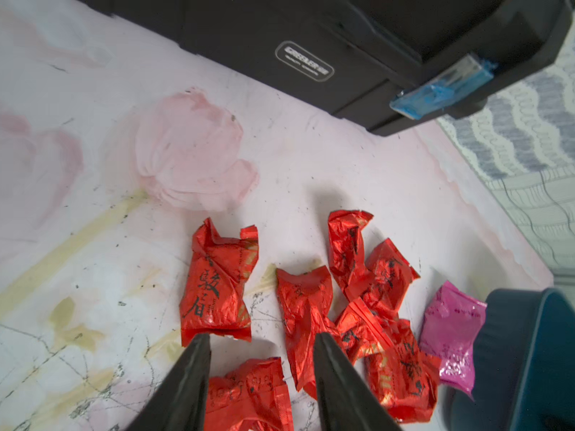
range to the point at (103,48) (centimetres): 18
camera depth of the point at (340,174) (centimetres): 31
the point at (199,373) compared to the point at (56,273), nearer: point at (199,373)
the point at (198,118) distance from viewpoint (centimetres): 21
farther from lens, the point at (373,210) or the point at (133,105): point at (373,210)
true distance the point at (373,210) to the point at (199,373) (centimetres): 30
the point at (103,48)–the point at (340,174) distance (centimetres): 26
